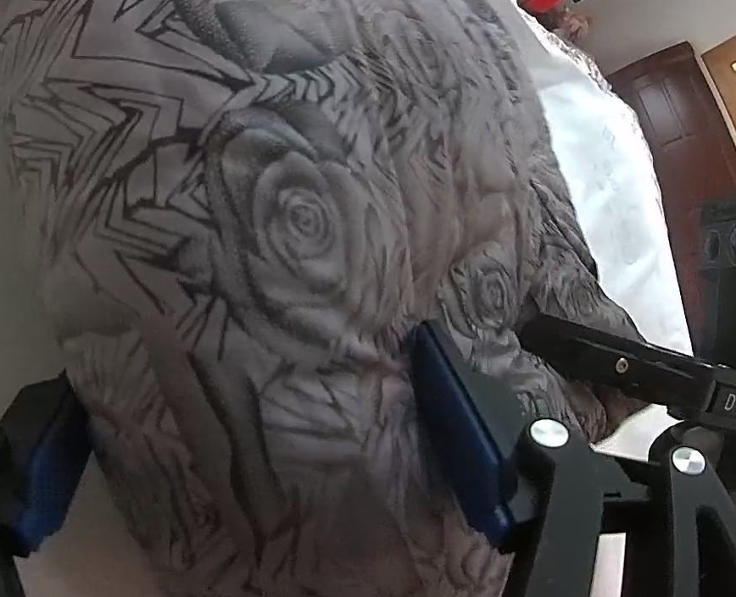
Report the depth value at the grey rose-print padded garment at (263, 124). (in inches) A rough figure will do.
4

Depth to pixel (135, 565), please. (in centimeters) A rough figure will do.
13

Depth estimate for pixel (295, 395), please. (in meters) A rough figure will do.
0.09

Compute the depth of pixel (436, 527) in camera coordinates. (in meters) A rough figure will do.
0.11

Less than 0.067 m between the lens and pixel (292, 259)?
No.

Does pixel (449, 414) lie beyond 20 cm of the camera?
No.

